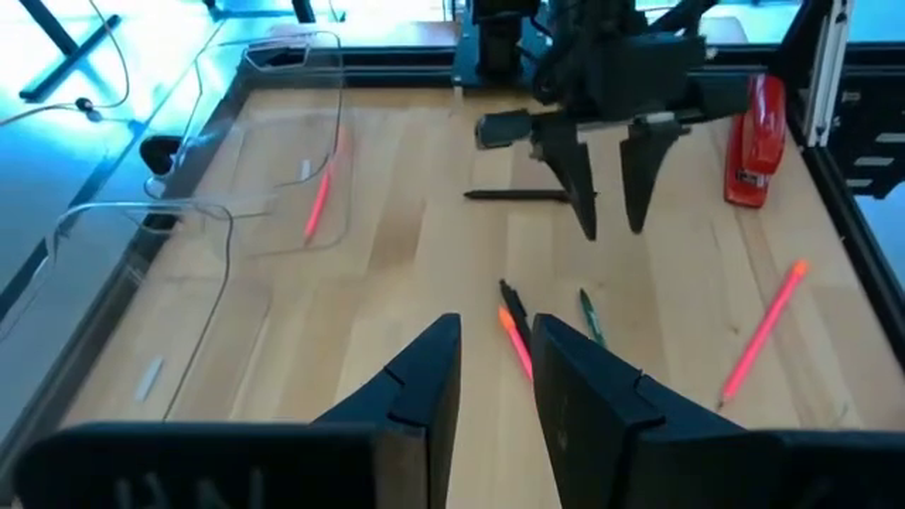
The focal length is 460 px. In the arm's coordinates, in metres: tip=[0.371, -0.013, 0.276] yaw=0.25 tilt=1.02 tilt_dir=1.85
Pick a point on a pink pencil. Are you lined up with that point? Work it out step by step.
Pink pencil: at (799, 269)
Spot straight below the gripper: below the image
Gap right in the image ≈ 0.300 m
Gap up in the image ≈ 0.206 m
Image right, in the arm's axes = (cos(yaw), sin(yaw)) = (cos(0.25), sin(0.25)) = (0.969, 0.247)
Image up, in the arm's axes = (-sin(yaw), cos(yaw)) = (-0.247, 0.969)
Move = gap right * image right + gap up * image up = 0.300 * (0.969, 0.247) + 0.206 * (-0.247, 0.969) = (0.240, 0.274) m
Goal = tip + move = (0.371, -0.013) + (0.240, 0.274) = (0.611, 0.261) m
Distance to move = sqrt(0.240^2 + 0.274^2) = 0.364 m
Lined up (within 0.02 m)? 0.364 >= 0.02, so no
